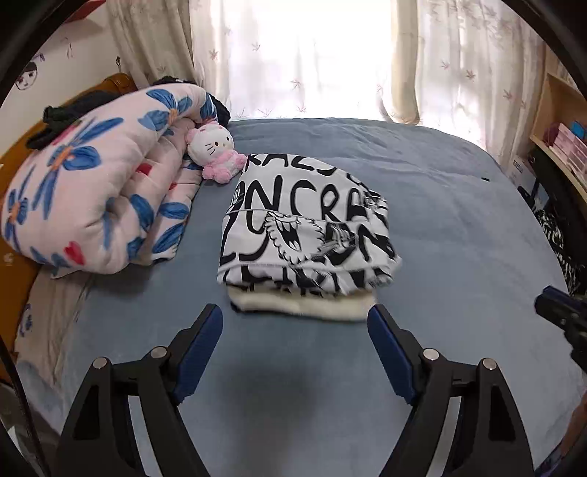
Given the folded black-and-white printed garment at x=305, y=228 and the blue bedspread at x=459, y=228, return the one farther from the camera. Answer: Probably the blue bedspread.
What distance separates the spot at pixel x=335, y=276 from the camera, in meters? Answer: Looks like 0.319 m.
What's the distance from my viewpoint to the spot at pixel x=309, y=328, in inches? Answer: That's 15.7 in.
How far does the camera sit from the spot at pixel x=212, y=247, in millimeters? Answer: The camera is 526 mm from the spot at pixel x=212, y=247.
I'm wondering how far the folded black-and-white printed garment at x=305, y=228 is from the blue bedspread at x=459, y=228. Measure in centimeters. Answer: Approximately 47.7 cm.
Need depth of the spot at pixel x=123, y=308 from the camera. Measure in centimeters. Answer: It's 43.7 cm away.
